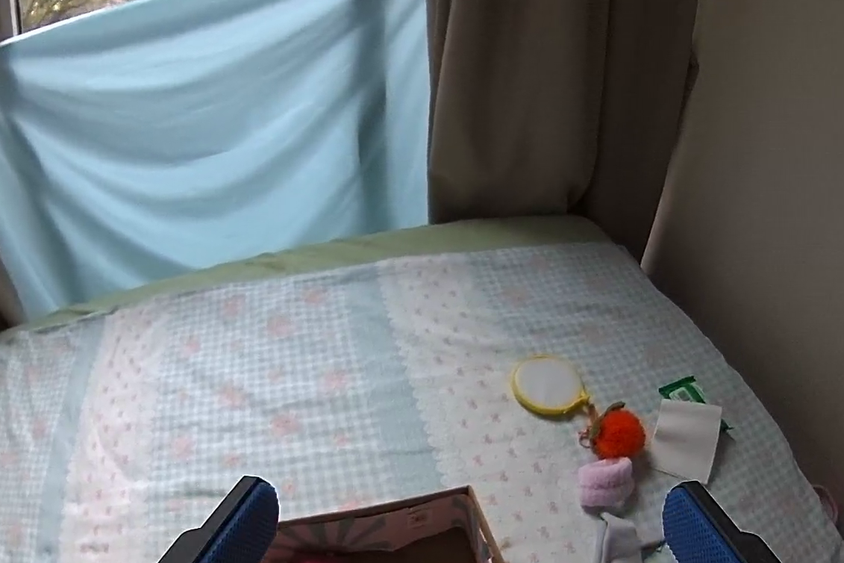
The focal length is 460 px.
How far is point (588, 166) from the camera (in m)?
0.963
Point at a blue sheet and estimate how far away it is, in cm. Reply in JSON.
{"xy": [197, 142], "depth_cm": 83.7}
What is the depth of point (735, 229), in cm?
83.0
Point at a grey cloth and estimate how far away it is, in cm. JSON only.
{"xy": [619, 556], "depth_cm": 49.8}
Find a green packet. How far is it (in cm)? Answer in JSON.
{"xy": [682, 390], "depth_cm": 66.5}
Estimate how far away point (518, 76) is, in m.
0.777
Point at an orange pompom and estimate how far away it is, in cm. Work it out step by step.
Pixel: (619, 434)
Edge pixels: (596, 456), (636, 414)
Span in pixels = sqrt((636 - 596)^2 + (456 - 414)^2) = 58 px
Physical span: about 7.7 cm
Depth = focal length * physical span / span in pixels = 460 * 7.7 / 58 = 61.1 cm
